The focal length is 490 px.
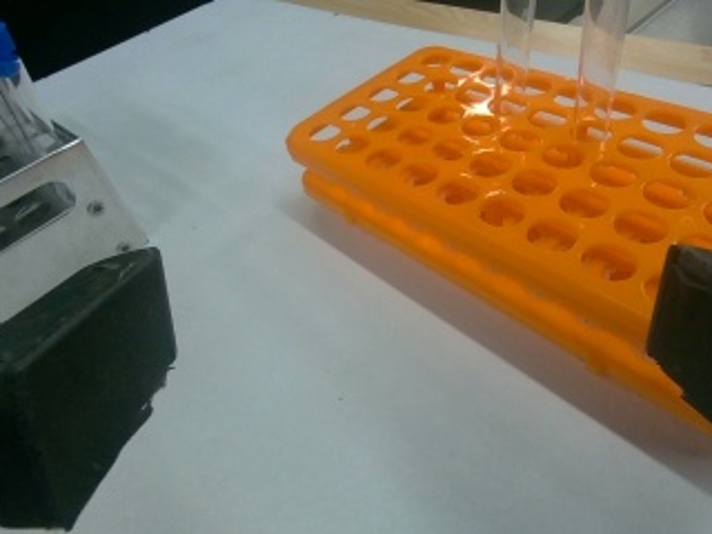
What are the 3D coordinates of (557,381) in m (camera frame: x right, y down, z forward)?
(0.081, 0.046, 0.190)

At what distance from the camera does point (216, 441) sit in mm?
201

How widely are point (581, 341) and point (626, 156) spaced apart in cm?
8.5

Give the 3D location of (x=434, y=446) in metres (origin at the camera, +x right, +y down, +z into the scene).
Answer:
(0.030, 0.068, 0.182)

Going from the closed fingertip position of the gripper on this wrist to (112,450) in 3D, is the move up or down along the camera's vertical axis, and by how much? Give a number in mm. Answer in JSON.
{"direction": "down", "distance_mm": 18}

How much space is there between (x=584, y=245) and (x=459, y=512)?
10.3 cm

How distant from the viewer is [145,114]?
0.424m

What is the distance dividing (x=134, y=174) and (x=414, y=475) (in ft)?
0.969

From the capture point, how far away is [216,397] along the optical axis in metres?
0.215

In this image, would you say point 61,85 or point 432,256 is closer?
point 432,256

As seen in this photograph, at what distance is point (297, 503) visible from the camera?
0.177 m

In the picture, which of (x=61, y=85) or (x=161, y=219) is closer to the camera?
(x=161, y=219)

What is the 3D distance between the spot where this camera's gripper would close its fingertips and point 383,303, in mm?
123

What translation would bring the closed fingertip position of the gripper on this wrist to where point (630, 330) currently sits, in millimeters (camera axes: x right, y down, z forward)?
(76, 14, 41)

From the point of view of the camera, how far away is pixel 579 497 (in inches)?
6.29

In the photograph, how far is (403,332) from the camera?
22.1 centimetres

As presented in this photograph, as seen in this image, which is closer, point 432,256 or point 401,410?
point 401,410

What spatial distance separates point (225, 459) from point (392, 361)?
7.8 centimetres

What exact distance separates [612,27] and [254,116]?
27.8cm

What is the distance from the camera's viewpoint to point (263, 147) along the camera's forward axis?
353 mm

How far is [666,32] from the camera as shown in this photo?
1.664 meters

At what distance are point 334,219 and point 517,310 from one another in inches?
4.98

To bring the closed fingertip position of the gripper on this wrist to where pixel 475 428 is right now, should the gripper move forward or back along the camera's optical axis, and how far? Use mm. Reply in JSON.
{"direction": "forward", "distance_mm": 72}

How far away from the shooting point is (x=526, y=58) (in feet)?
0.733

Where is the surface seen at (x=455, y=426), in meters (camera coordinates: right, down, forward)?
(0.038, 0.061, 0.185)

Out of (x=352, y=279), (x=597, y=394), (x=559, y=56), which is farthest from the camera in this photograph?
(x=559, y=56)

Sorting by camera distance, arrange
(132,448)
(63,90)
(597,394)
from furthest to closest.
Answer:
(63,90), (132,448), (597,394)
